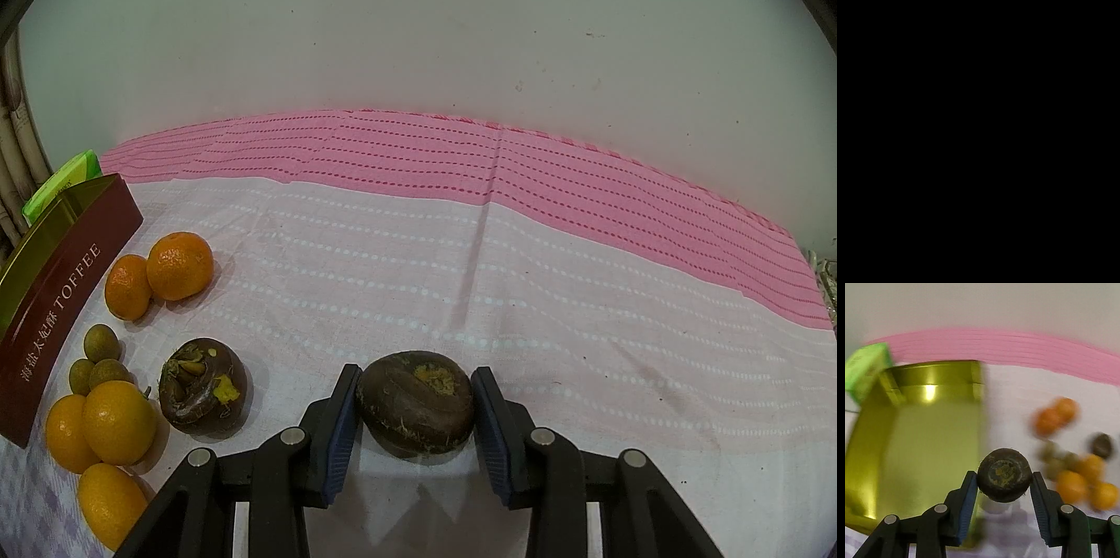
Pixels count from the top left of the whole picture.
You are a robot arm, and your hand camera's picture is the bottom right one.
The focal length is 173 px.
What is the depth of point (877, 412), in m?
0.218
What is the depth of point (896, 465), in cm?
20.0
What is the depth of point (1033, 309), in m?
0.333
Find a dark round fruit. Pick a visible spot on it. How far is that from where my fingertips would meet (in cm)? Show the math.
Where the fingertips would meet: pixel (1002, 475), depth ≈ 13.1 cm
Dark round fruit: pixel (1004, 478), depth ≈ 11.0 cm
Ahead = object depth − fingertip depth = 11.0 − 13.1 = -2.1 cm
Right of the fingertips ≈ 0.1 cm
Down from the fingertips ≈ -0.4 cm
Distance = √(ahead² + right² + down²) = √((-2.1)² + 0.1² + (-0.4)²) = 2.1 cm
